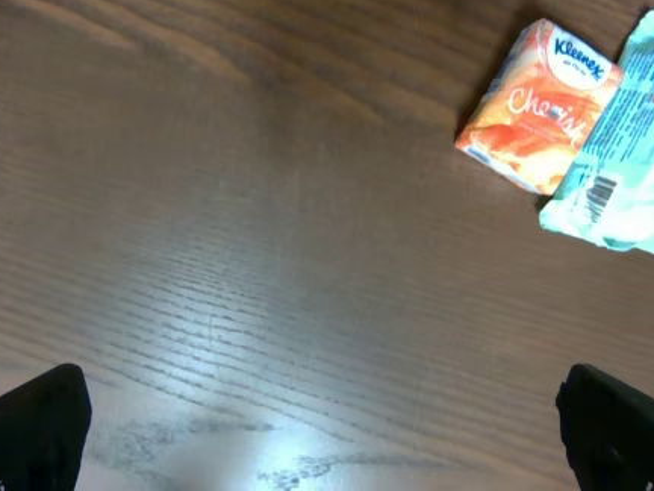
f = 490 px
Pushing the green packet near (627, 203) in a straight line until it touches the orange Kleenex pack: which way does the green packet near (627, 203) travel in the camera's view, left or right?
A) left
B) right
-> A
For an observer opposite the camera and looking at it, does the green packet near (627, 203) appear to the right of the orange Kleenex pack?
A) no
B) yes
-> A
